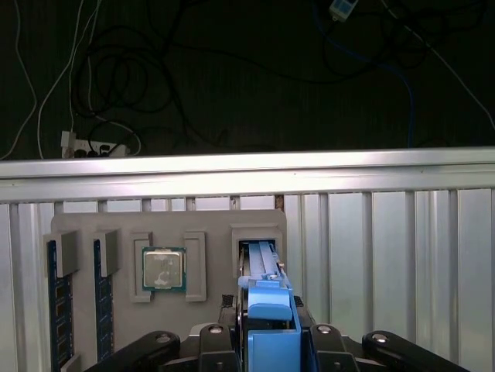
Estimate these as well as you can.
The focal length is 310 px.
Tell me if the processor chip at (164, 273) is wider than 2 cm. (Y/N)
Y
